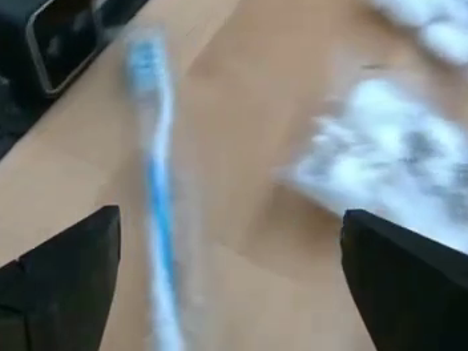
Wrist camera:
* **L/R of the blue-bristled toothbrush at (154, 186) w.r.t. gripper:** left
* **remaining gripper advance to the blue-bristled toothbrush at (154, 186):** 7 cm
